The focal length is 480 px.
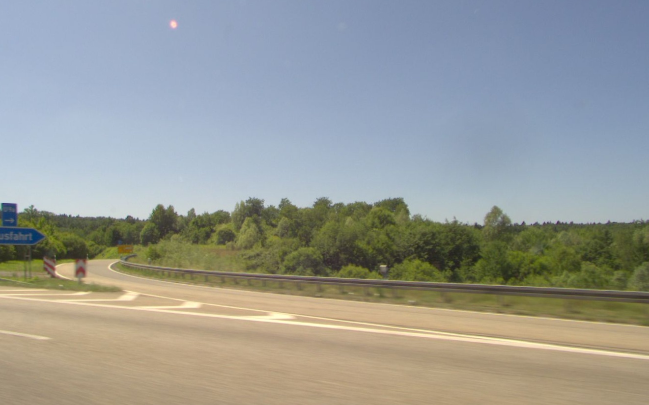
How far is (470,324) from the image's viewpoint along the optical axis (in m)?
11.0

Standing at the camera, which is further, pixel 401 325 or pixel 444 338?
pixel 401 325

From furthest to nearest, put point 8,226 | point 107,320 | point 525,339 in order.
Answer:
point 8,226 > point 107,320 > point 525,339

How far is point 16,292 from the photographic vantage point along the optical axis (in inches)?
617

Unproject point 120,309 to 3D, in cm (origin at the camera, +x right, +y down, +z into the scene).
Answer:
(-525, 261, 1175)

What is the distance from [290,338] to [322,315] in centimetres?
342

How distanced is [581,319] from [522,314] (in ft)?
5.05

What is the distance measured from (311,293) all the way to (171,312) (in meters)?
10.1

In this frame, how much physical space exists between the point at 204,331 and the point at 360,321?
3.58 metres

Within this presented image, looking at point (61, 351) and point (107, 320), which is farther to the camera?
point (107, 320)

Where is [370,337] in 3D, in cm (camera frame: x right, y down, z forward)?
(80, 230, 853)

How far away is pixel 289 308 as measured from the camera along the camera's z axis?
42.7 feet

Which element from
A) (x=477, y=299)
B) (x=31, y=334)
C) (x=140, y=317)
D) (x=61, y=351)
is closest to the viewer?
(x=61, y=351)

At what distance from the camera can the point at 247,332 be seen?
8.71 meters

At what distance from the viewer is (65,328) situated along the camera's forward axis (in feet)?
28.4

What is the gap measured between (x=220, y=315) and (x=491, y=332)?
577 centimetres

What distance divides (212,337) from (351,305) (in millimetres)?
8282

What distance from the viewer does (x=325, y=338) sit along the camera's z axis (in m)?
8.27

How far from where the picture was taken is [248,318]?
10562 mm

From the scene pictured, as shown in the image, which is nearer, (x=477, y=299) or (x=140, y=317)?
(x=140, y=317)

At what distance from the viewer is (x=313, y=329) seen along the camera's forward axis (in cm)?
923

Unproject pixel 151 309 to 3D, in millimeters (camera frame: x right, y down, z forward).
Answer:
(-4448, 2614, 11792)

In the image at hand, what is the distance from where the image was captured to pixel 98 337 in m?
7.77
